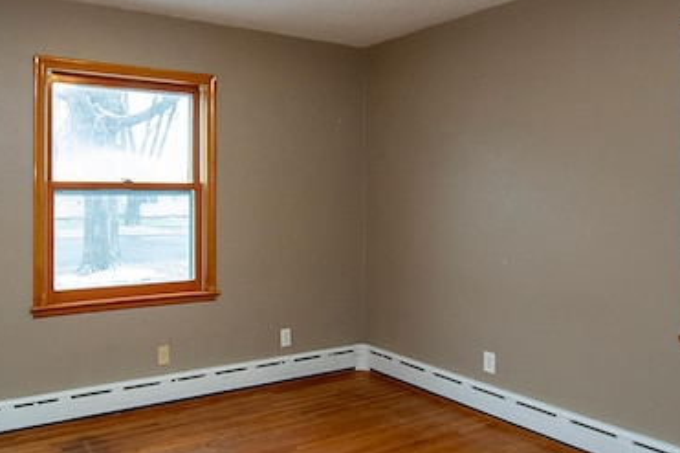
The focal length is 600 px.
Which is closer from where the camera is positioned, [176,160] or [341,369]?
[176,160]

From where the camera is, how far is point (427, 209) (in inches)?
169

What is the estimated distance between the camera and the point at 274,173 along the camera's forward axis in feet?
14.0

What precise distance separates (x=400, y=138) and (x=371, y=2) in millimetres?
1112

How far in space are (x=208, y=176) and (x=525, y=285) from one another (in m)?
2.08

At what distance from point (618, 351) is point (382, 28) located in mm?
2468

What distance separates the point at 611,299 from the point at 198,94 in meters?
2.72

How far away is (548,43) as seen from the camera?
3.55 metres

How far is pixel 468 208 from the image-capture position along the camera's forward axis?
4.03 m

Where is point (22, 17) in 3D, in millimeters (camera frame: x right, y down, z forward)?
(-1796, -1189, 3178)

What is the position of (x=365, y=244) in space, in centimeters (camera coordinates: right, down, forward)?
(18, 14, 477)

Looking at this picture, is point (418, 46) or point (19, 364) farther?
point (418, 46)

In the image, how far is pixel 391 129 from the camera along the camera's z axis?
4.54m

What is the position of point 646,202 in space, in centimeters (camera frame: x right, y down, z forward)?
(146, -11, 315)

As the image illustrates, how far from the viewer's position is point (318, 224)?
4.51 metres

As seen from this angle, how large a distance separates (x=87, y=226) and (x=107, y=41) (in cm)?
114

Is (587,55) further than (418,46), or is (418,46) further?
(418,46)

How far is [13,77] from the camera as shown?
3.16 meters

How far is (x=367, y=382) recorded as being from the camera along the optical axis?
14.6 ft

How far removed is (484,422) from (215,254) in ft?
6.51

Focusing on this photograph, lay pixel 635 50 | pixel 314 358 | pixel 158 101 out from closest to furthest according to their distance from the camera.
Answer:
pixel 635 50
pixel 158 101
pixel 314 358

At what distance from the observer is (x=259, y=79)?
4.16 m

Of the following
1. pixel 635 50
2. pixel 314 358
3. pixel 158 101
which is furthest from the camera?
pixel 314 358
